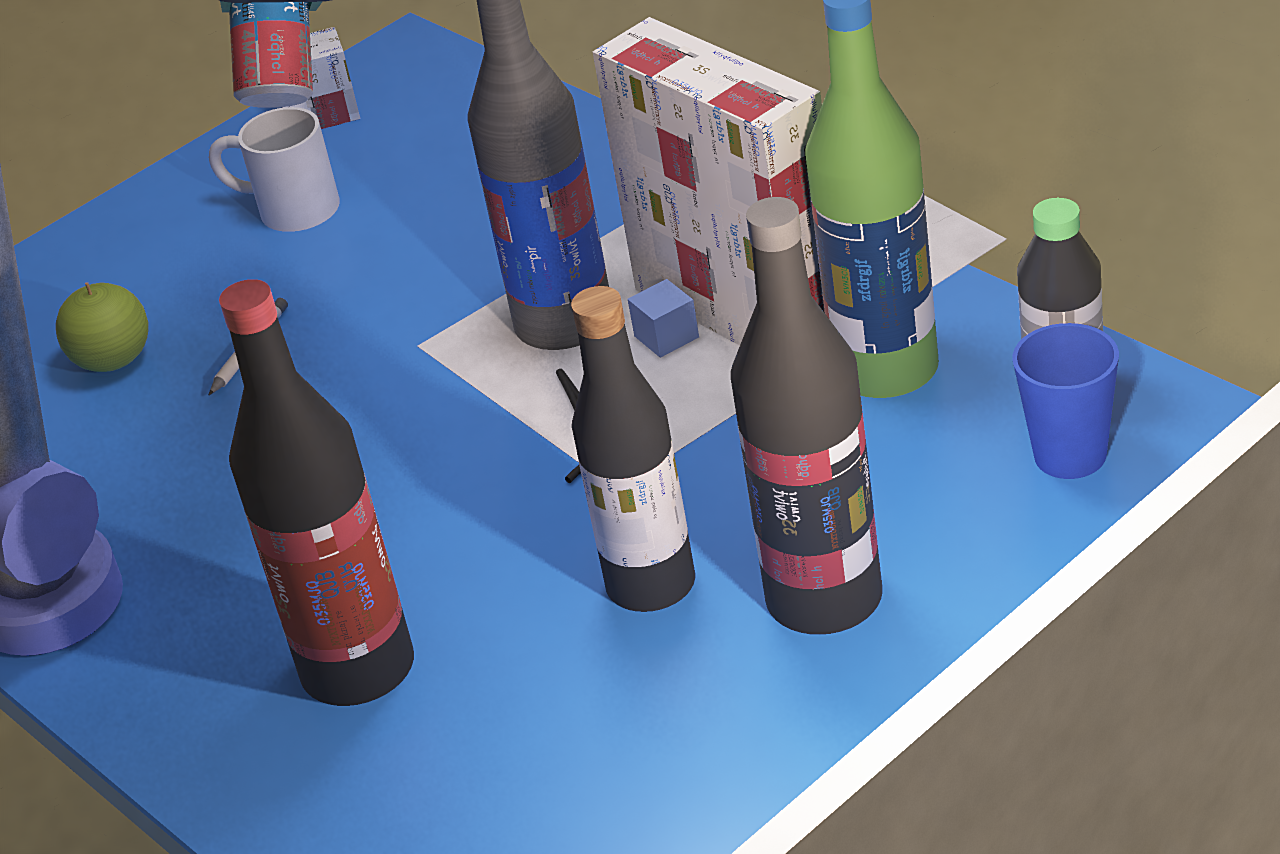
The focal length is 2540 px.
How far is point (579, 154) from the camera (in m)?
1.80
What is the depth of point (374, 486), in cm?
178.5
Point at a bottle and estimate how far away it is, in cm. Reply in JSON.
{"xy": [627, 464], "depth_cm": 156.8}
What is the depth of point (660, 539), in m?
1.61
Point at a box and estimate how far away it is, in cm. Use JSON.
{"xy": [703, 163], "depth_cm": 175.3}
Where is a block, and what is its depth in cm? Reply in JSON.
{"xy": [663, 318], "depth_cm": 183.2}
